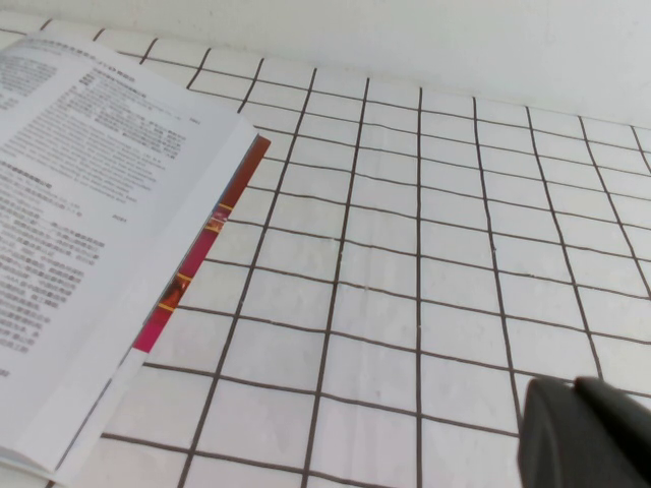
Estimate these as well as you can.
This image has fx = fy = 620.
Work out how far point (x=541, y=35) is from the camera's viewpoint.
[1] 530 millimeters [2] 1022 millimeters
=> 1
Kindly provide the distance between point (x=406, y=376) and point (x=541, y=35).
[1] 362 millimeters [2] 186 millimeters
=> 1
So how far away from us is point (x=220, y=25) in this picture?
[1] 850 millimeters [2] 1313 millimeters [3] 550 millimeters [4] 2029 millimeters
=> 3
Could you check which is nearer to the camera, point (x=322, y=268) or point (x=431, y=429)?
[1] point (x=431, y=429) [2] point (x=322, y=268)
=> 1
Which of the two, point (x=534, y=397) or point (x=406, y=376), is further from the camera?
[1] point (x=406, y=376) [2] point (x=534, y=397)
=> 1
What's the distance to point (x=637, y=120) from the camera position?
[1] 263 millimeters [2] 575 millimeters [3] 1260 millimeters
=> 2
